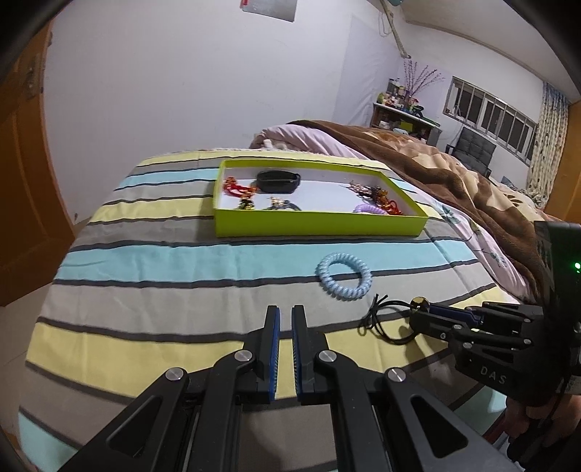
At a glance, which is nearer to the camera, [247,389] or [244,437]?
[247,389]

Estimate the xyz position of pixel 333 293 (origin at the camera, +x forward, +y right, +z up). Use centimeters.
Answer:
(19.5, 4.1, -3.6)

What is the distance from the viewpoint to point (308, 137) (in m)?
0.65

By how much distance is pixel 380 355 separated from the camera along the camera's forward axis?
0.15 metres

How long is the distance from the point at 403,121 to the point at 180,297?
8.976 feet

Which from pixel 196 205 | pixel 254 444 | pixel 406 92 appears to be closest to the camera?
pixel 254 444

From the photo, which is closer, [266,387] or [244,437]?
[266,387]

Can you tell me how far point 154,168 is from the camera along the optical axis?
34.9 centimetres

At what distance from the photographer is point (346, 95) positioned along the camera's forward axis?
1.63 metres

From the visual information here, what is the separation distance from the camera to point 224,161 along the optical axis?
310 millimetres

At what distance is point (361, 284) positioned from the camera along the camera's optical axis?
0.20 metres

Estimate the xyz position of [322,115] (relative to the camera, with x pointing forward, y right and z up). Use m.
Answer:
(1.626, 0.294, 1.175)

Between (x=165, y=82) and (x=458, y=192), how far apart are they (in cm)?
141.1

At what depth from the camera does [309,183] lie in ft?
1.15

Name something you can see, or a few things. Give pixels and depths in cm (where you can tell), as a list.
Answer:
- hair tie (377, 318)
- brown blanket (454, 181): 60.5 cm

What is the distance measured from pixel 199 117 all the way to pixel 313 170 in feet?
3.56

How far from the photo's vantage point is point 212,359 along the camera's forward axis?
13.6 centimetres

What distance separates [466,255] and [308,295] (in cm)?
28.1
